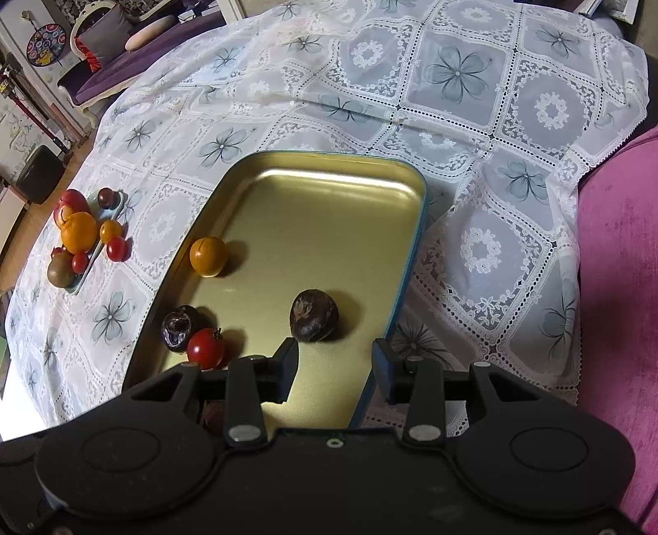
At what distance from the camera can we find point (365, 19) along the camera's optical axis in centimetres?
34.5

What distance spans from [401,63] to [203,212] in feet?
0.993

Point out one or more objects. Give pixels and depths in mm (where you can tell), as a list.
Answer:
- pink seat [617,288]
- tray [329,181]: 296 mm
- dark brown fruit [314,315]: 209 mm

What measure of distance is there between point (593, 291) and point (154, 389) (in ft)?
1.023

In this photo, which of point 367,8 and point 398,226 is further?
point 367,8

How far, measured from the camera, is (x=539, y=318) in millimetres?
235

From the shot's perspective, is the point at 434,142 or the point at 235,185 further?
the point at 434,142

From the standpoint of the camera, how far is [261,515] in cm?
3.6

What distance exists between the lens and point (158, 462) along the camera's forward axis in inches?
1.64

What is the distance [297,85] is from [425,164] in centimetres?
19.9

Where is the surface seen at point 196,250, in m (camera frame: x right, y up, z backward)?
(-0.129, 0.020, -0.261)

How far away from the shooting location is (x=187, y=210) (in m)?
0.332

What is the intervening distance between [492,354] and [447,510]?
0.227 metres

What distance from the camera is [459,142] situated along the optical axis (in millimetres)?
337

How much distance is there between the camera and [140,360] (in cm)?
23.8

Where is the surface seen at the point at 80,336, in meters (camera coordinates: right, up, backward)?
(-0.343, -0.087, -0.297)

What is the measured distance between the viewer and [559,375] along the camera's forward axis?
0.197 meters

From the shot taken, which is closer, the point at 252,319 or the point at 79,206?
the point at 252,319
